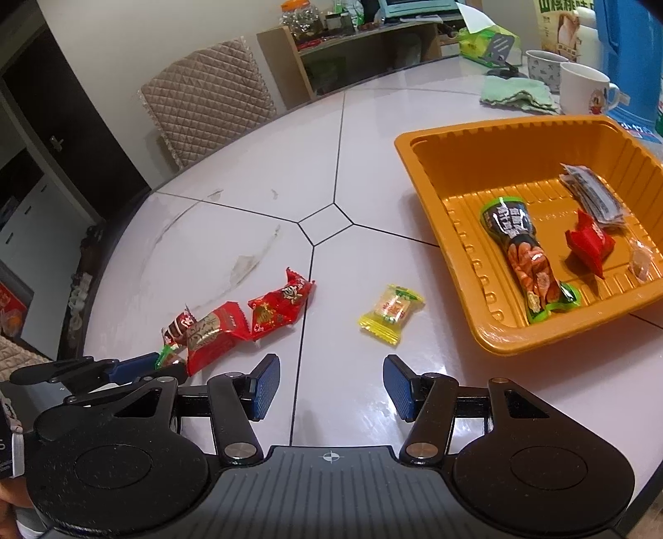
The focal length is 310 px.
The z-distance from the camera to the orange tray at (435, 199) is 19 cm.
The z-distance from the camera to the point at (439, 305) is 22 cm.
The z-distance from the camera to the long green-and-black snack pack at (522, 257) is 19 cm.
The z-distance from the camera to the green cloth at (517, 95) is 34 cm.
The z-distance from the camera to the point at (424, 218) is 28 cm.
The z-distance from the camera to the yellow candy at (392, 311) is 22 cm.
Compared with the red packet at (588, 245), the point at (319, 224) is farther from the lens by 14 cm.
